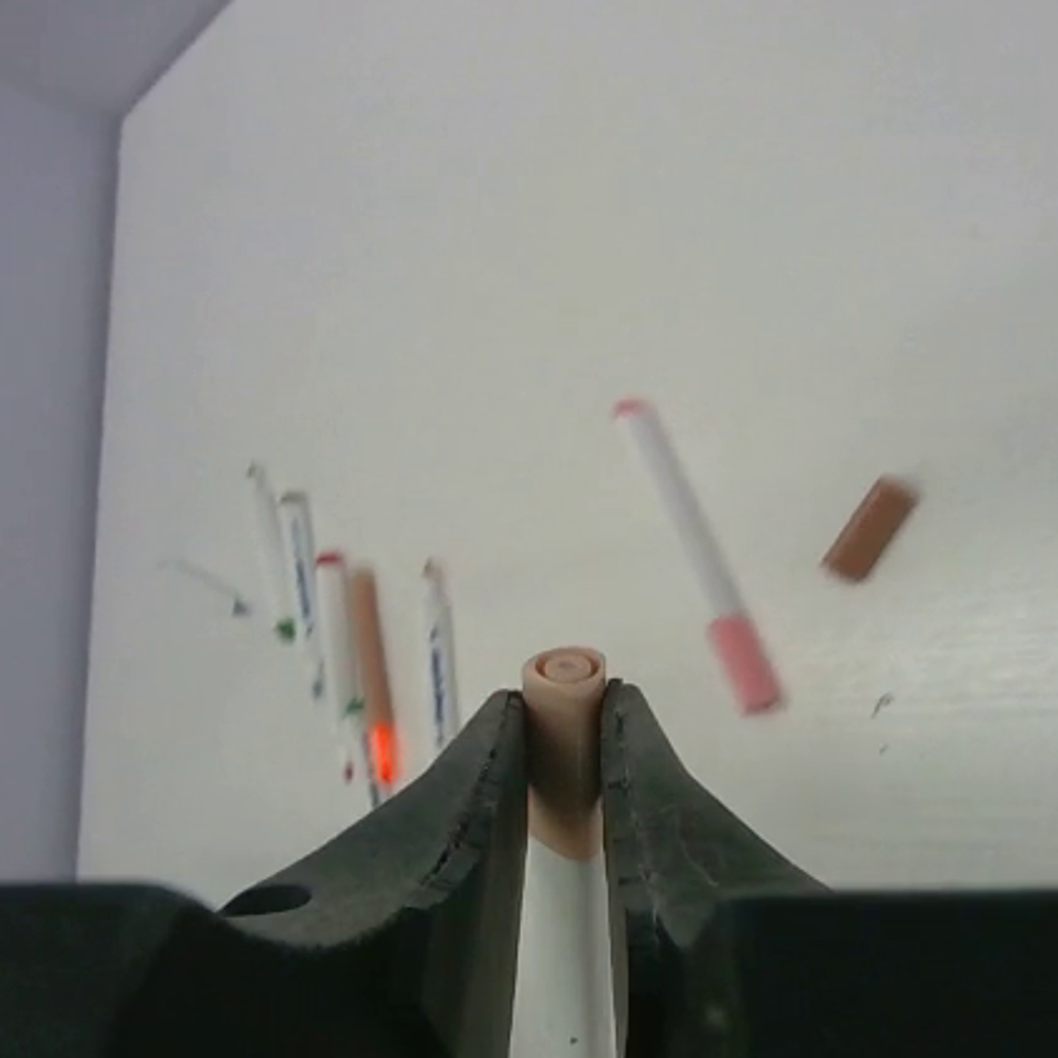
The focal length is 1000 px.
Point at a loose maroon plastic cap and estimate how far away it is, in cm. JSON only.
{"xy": [870, 531], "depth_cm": 28.2}
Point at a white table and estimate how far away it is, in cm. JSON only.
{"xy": [1049, 227], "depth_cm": 26.1}
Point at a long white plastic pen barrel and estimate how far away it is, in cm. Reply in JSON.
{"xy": [559, 983], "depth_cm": 35.8}
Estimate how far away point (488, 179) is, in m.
0.436
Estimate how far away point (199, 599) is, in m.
0.600
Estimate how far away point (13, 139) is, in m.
0.747
